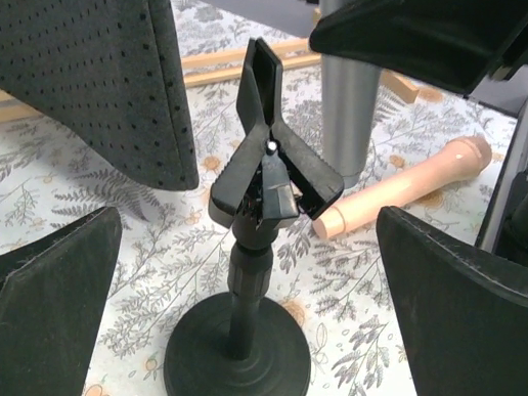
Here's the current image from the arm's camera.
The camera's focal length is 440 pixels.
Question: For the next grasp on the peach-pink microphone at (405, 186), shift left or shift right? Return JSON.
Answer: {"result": "right"}

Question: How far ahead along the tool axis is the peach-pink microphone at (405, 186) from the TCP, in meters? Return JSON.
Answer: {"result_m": 0.185}

